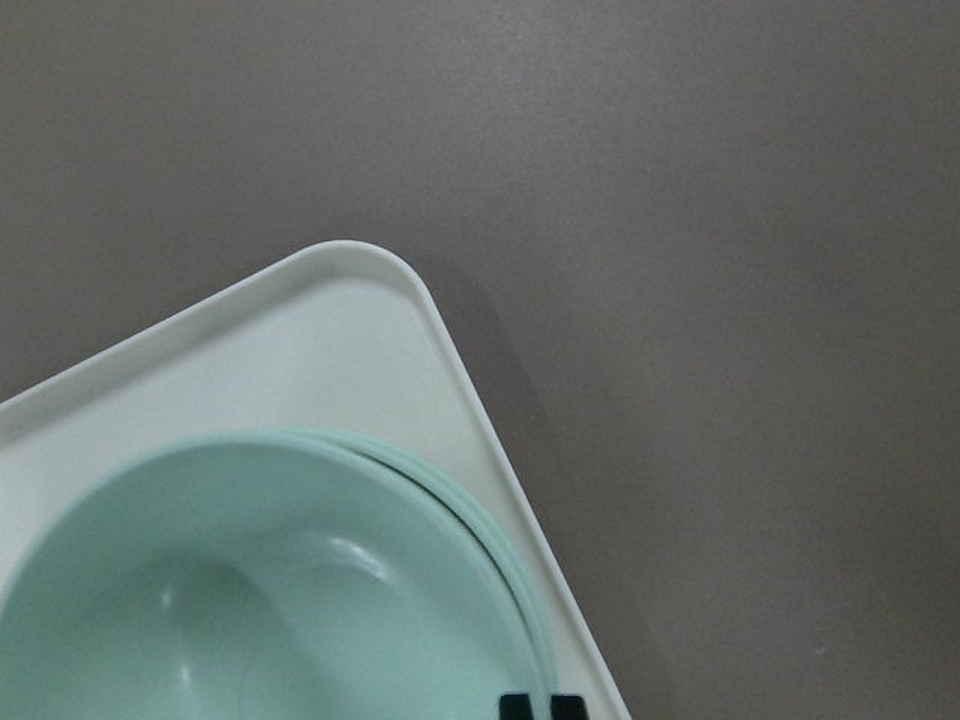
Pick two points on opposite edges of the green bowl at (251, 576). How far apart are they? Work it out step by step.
Physical size ~ 13.1 cm
Opposite edges: (15, 576), (501, 576)
Size in the image = 501 - 15 = 486 px
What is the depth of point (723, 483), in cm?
23.0
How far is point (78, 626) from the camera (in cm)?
19.4
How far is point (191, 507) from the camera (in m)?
0.20
